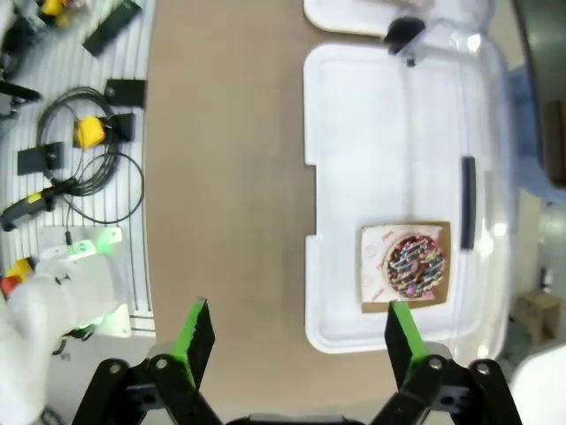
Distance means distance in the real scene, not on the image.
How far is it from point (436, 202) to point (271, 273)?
10.81 inches

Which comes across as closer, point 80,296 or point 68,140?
point 80,296

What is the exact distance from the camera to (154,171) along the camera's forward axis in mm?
450

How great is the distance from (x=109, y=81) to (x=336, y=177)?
1.656ft

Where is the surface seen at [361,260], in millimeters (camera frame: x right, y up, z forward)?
(113, -59, 456)

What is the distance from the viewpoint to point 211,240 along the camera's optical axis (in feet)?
1.510

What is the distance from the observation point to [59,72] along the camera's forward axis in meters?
0.561

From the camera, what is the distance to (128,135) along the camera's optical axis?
571 mm

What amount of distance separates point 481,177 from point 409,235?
0.162 meters

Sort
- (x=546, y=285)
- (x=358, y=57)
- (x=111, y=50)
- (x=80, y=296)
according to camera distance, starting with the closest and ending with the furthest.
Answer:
(x=358, y=57), (x=80, y=296), (x=111, y=50), (x=546, y=285)

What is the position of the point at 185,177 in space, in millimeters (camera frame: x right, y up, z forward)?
(-144, 62, 452)

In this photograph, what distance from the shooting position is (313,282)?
0.448 metres

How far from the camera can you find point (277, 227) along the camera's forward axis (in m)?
0.461

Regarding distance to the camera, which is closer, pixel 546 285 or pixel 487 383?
pixel 487 383

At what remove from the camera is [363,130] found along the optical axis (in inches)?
17.56

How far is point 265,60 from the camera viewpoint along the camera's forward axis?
0.439m

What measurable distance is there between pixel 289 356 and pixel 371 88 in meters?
0.430
